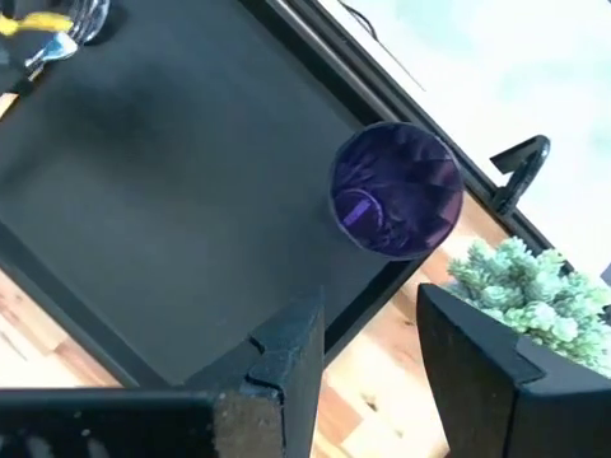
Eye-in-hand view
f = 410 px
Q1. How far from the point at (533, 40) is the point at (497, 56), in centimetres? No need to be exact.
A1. 16 centimetres

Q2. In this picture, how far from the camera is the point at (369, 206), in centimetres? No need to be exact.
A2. 42 centimetres

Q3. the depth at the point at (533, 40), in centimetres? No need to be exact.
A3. 135 centimetres

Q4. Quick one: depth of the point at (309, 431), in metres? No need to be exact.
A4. 0.08 metres

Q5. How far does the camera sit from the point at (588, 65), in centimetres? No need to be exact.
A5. 135 centimetres

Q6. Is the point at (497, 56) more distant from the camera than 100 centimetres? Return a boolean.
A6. True

